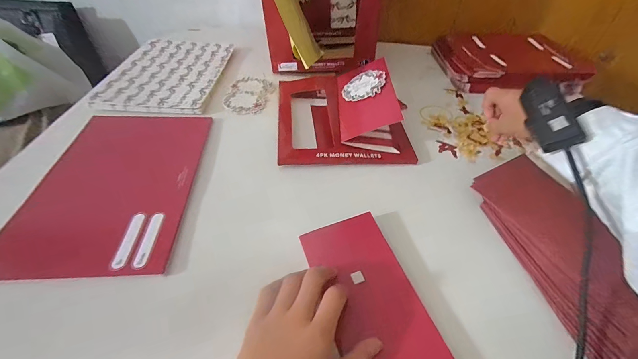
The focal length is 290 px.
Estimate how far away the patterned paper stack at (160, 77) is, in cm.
53.6
